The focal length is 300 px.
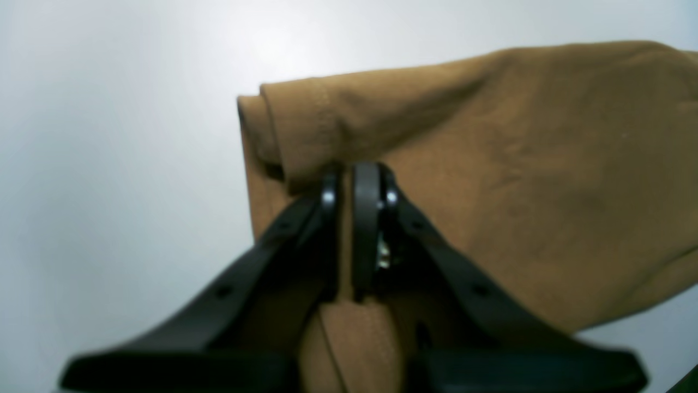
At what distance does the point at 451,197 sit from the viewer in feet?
0.45

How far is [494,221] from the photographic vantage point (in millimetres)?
136

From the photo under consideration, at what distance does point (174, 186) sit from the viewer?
137 mm

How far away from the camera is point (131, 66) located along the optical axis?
0.14 meters

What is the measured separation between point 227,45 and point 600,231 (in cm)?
20.0

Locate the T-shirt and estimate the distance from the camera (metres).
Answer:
(518, 163), 0.140 metres

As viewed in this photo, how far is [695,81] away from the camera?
0.15m

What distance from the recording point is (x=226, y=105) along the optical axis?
141 mm

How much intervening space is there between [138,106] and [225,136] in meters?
0.04

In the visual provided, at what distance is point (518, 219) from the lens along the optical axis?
137 millimetres

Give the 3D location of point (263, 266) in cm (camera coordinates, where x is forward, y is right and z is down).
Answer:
(7.2, -2.2, 1.6)

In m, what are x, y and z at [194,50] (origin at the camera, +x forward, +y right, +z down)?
(0.140, -0.076, -0.071)

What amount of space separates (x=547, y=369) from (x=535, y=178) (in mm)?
120

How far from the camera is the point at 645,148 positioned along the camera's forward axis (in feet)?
0.48

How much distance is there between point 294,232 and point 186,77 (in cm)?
10.5
